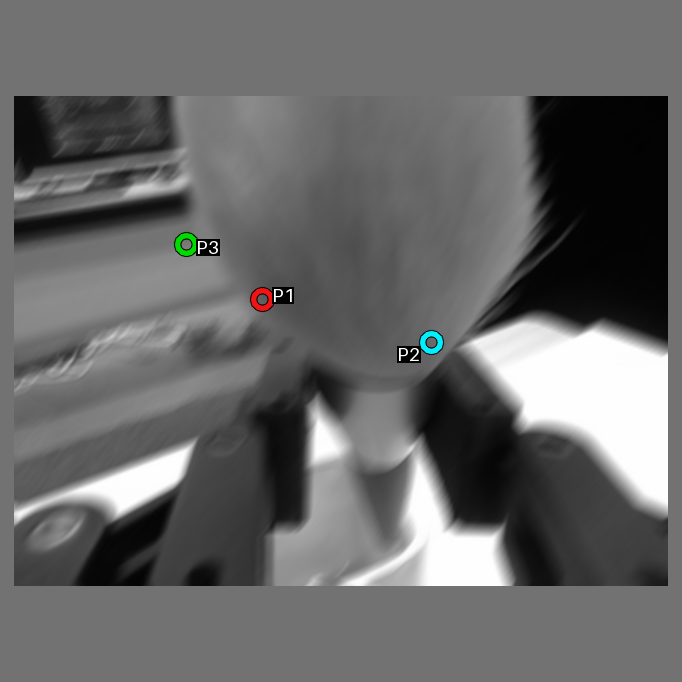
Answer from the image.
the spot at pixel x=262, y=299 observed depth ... 6.7 centimetres.
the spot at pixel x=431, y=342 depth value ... 7.2 centimetres.
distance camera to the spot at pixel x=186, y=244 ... 153.0 centimetres.
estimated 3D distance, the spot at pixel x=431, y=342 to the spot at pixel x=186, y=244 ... 159.5 centimetres.
